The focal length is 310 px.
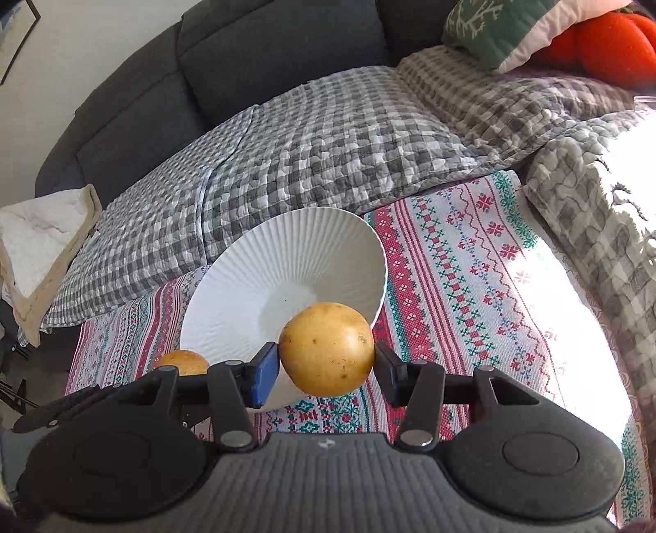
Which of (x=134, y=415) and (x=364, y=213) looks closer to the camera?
(x=134, y=415)

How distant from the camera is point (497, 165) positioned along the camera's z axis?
0.818 feet

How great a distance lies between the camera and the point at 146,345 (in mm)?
357

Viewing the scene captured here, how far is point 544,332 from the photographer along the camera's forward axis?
17.1cm

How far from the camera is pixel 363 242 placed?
258 millimetres

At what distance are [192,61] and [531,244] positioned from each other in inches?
36.46

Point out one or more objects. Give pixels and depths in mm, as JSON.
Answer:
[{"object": "patterned cloth", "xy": [472, 279], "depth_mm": 226}, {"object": "yellow speckled fruit", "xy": [327, 349], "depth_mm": 121}]

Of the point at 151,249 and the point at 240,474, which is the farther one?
the point at 151,249

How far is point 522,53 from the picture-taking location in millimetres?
237

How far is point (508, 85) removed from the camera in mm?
268

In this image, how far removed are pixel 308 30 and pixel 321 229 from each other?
60.7 cm

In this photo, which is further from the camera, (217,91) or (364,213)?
(217,91)

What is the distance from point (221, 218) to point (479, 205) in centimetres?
31.4

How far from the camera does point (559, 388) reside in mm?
146

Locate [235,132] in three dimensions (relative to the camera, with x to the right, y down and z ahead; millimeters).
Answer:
(-200, -328, 609)

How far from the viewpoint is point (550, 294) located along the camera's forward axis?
0.185 m

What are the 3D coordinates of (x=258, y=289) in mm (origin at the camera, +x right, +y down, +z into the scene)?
(-70, 11, 315)

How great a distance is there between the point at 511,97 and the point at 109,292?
2.254 ft
